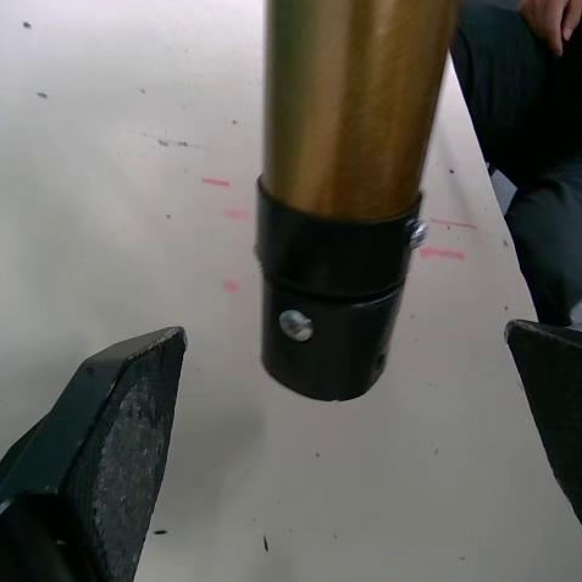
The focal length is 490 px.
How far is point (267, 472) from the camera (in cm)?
12.8
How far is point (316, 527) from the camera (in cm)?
12.4
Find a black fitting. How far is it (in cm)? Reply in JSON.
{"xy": [332, 271], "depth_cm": 7.5}
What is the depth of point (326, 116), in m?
0.063
